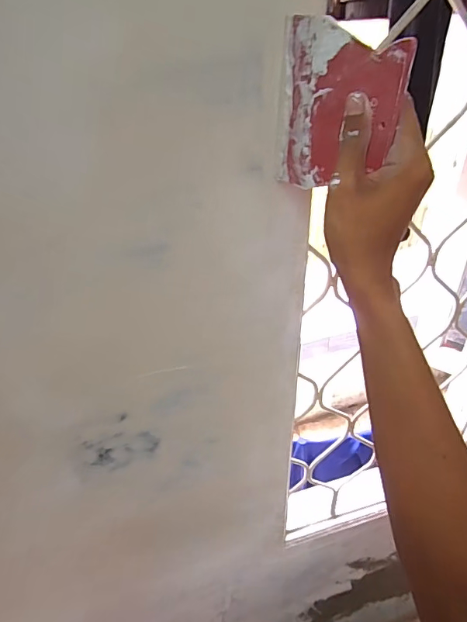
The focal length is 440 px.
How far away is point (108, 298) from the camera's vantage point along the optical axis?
43.0 centimetres

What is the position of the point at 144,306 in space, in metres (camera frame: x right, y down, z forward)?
(-0.090, -0.004, 0.444)

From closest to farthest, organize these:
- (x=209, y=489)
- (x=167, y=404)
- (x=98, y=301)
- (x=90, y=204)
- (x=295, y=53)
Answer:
(x=295, y=53)
(x=90, y=204)
(x=98, y=301)
(x=167, y=404)
(x=209, y=489)

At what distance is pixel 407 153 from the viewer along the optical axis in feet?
0.970

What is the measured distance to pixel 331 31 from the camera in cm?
31.1

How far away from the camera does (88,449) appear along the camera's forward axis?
0.538 metres

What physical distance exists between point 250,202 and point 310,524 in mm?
740

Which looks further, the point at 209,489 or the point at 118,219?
the point at 209,489

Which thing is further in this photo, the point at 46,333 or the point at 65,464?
the point at 65,464

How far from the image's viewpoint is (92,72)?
1.094ft

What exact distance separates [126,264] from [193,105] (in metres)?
0.153

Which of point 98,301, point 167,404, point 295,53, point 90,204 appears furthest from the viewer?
point 167,404

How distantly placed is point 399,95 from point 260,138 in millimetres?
123

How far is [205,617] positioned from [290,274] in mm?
830

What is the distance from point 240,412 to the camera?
566mm

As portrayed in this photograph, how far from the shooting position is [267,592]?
0.974m

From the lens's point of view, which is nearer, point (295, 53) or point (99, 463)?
point (295, 53)

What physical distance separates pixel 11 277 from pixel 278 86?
28.4 cm

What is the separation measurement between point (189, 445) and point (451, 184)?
33.08 inches

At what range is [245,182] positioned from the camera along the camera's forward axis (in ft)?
1.304

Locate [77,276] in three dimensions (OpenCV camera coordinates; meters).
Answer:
(-0.146, -0.032, 0.410)

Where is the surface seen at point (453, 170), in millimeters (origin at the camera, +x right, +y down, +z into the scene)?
(494, -316, 983)

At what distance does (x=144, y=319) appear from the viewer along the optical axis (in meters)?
0.452
